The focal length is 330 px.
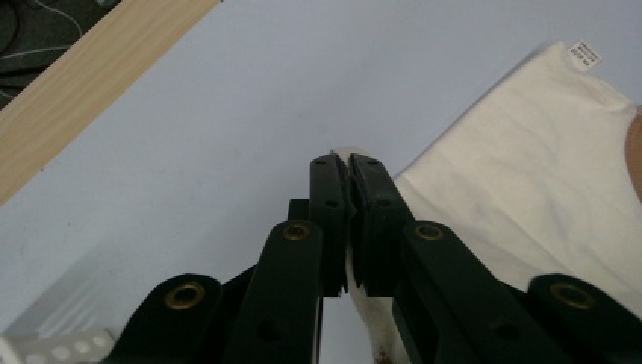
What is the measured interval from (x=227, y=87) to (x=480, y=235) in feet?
0.694

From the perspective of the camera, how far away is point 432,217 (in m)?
0.217

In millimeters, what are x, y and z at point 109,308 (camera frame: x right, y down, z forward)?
(-148, 89, 229)

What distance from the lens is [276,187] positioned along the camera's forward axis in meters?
0.235

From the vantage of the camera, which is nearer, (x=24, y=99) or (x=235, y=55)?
(x=235, y=55)

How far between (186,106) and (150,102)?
0.032 meters

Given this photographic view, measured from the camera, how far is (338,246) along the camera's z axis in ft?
0.281

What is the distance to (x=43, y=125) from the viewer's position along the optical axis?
0.288m

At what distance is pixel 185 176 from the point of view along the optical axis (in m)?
0.244

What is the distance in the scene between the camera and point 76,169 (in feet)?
0.839

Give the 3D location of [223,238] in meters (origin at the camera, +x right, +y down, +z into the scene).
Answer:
(-0.068, 0.040, 0.231)

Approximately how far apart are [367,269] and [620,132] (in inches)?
9.22

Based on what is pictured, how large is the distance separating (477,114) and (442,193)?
0.205 feet

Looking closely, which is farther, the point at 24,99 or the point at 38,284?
the point at 24,99

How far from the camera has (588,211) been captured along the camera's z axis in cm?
20.7

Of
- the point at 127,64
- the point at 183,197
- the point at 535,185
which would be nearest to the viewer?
the point at 535,185

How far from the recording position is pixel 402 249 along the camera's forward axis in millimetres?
77

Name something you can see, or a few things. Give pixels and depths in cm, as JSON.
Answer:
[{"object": "wooden strip", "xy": [91, 69], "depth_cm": 29.7}, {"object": "cloth", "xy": [523, 188], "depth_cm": 21.4}]
